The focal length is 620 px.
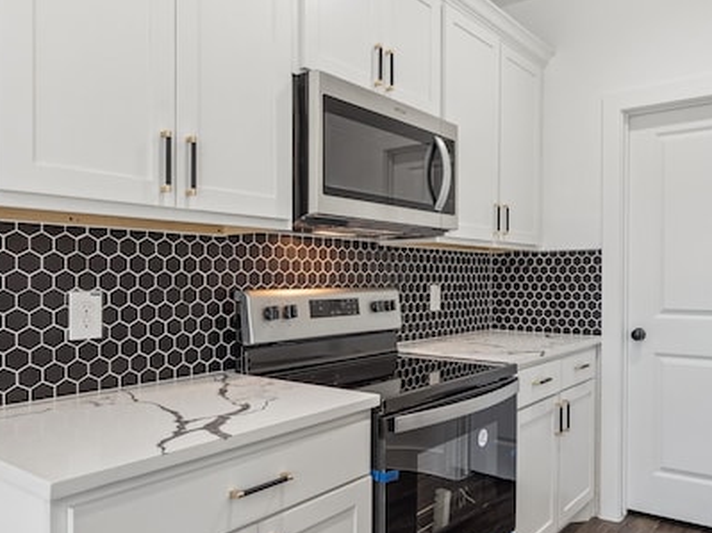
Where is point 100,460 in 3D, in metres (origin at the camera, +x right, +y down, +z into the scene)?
(-0.42, 0.33, 1.07)

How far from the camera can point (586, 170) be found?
9.96 feet

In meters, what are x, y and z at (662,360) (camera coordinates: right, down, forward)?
(1.48, 0.45, 2.81)

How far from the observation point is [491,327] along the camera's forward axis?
3.41 meters

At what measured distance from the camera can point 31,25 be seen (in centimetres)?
131

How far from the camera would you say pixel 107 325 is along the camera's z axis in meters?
1.71

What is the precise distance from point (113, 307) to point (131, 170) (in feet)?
1.45

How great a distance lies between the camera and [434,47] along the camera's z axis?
7.80 ft

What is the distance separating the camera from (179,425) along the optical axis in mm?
1310

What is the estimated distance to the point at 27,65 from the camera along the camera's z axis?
1.31 meters

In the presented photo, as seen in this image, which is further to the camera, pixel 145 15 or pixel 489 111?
pixel 489 111

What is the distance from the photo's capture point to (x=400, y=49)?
2.21 m

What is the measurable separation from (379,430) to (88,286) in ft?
2.73

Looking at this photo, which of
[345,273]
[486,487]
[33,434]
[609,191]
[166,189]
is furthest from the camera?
[609,191]

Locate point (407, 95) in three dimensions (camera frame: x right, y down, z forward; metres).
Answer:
(0.19, -0.61, 2.25)

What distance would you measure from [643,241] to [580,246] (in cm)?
30

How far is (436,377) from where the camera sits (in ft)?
6.19

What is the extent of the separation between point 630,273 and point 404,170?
4.80 feet

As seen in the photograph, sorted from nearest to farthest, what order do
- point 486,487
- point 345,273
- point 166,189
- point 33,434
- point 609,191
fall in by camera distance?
1. point 33,434
2. point 166,189
3. point 486,487
4. point 345,273
5. point 609,191

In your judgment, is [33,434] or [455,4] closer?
[33,434]

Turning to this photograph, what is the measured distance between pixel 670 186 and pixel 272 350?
2039mm

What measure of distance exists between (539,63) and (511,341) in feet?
4.79
